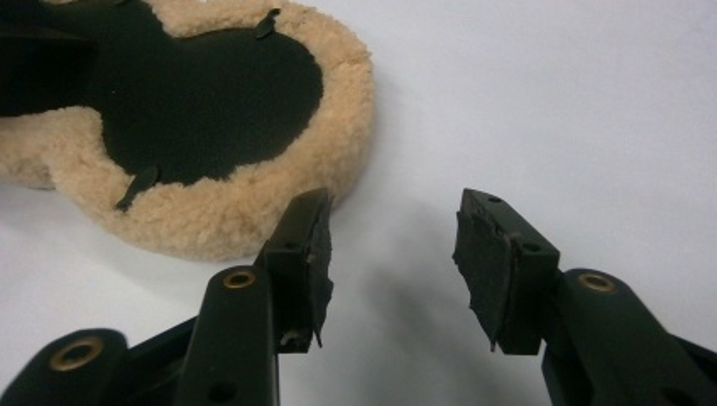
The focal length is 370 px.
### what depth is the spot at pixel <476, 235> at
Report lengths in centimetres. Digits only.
9.1

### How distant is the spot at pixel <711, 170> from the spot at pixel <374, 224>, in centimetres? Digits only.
14.0

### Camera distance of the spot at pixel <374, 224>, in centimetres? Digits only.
14.6

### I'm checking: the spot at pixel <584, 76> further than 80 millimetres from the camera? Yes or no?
Yes.

